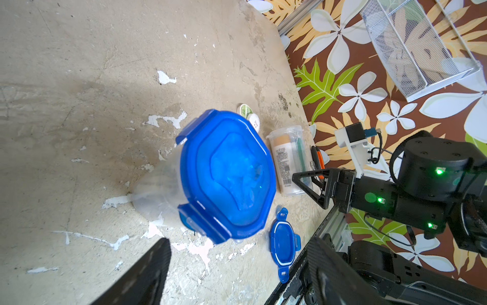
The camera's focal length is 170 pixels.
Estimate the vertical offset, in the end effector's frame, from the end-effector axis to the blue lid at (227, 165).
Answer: It's 0.028 meters up in the gripper's frame.
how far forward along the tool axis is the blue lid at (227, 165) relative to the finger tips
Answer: That'd be 0.035 meters.
